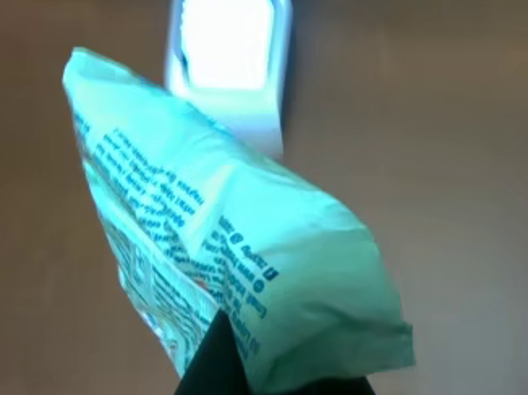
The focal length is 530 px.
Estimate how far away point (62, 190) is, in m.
0.45
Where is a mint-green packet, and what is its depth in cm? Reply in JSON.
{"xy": [224, 235], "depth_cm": 8.5}
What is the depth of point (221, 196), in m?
0.09
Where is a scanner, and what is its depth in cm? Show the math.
Location: (229, 39)
Endpoints: (167, 47), (286, 56)
Size in the image = sqrt((286 - 167)^2 + (56 - 47)^2) = 119 px
Actual size ≈ 9.2 cm
Distance from the camera = focal length * actual size / size in the image = 530 * 9.2 / 119 = 41.0 cm
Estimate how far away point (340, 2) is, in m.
0.47
